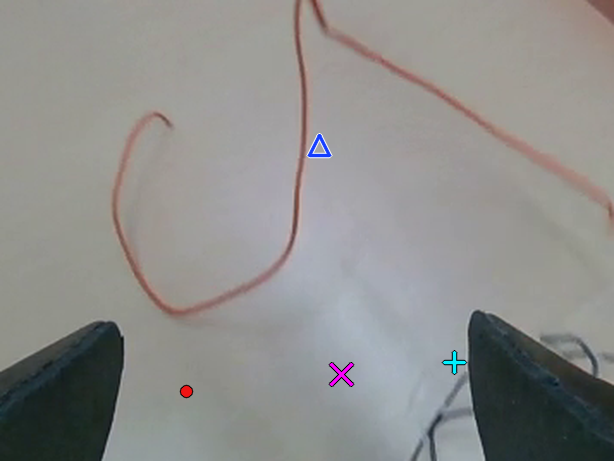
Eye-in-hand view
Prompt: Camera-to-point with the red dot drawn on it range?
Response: 27.2 centimeters.

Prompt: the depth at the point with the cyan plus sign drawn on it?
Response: 26.1 centimeters.

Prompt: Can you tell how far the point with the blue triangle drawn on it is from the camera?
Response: 31.2 centimeters.

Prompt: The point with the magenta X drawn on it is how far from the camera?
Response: 26.5 centimeters.

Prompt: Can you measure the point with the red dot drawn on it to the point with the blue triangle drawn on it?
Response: 12.3 centimeters.

